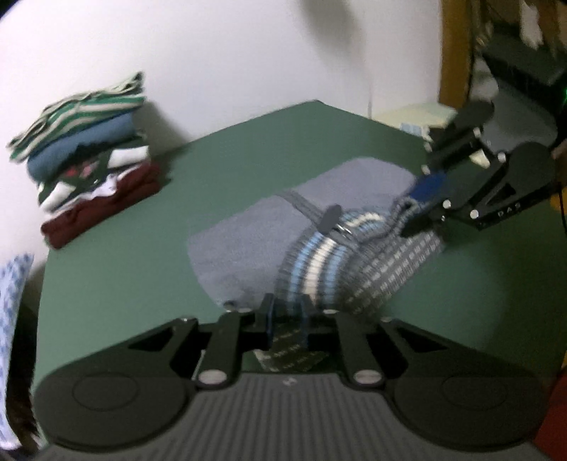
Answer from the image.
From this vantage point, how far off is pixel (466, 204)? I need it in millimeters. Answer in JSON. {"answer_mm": 164}
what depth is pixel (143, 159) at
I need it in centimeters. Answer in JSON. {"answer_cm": 38.9}
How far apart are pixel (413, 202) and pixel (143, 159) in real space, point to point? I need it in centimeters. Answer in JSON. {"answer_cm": 41.2}
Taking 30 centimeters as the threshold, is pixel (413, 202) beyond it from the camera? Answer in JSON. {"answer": false}
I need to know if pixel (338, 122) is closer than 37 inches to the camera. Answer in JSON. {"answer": true}
